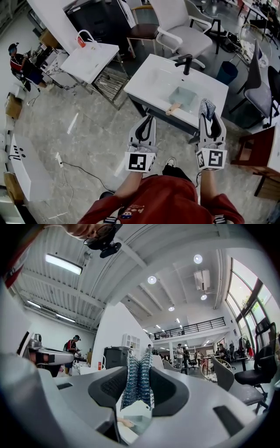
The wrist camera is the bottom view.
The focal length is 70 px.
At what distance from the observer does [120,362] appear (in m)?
1.30

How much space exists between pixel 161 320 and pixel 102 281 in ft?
19.66

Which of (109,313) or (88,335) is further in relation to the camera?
(88,335)

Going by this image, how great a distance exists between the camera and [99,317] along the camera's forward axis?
100.72 inches

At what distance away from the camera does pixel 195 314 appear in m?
4.41

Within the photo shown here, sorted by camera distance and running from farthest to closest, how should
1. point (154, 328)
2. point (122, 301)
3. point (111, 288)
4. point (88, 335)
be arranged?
point (154, 328) → point (122, 301) → point (88, 335) → point (111, 288)

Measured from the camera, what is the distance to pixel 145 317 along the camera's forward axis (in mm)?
7843

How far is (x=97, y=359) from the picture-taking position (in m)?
1.35

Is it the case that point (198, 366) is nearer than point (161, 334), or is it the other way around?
point (198, 366)

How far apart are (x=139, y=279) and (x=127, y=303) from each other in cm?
542.5

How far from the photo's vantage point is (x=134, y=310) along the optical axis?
691.8 centimetres

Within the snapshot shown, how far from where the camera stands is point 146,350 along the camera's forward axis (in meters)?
4.01

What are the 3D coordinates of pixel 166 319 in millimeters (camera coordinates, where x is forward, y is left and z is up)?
(6052, -2591, 1551)

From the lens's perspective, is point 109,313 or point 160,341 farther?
point 160,341

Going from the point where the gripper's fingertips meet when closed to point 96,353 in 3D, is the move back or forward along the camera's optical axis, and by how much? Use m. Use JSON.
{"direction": "forward", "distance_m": 1.275}

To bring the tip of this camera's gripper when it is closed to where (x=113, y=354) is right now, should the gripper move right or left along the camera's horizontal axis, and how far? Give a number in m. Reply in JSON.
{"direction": "left", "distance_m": 0.579}

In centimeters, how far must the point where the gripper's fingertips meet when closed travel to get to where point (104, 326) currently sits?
188.4

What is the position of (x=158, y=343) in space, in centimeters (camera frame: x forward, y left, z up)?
(608.5, -178.6, -75.9)

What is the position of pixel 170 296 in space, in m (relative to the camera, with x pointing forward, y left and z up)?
(4.794, -2.573, 3.248)

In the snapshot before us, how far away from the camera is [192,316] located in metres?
4.59

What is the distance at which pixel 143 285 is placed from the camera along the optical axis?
442.5 cm

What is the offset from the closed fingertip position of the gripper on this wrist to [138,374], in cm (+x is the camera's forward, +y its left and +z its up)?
(-1.5, -0.5, -0.6)

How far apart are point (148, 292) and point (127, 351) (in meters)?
5.23

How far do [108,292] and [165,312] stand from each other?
579.7 cm

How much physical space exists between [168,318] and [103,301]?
563.4 centimetres

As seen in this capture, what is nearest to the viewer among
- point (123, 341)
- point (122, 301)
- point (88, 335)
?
point (123, 341)

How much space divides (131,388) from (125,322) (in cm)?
341.0
